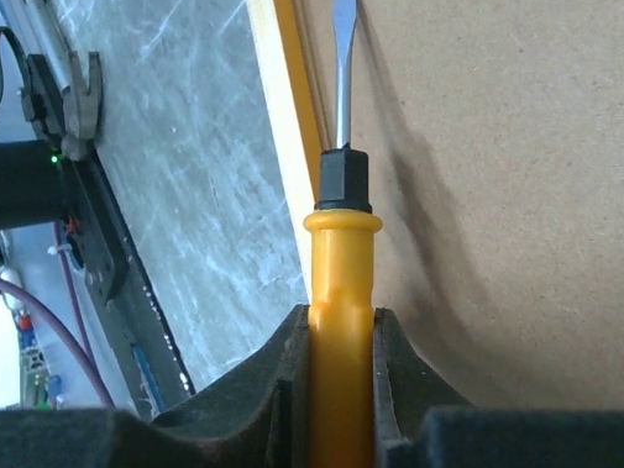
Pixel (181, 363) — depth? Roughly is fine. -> The depth is 35 cm.
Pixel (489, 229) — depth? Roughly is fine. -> The depth is 13 cm.
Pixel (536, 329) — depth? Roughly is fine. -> The depth is 12 cm.
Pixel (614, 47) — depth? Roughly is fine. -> The depth is 10 cm.
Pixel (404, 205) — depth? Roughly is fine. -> The depth is 16 cm.
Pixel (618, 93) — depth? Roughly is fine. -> The depth is 10 cm.
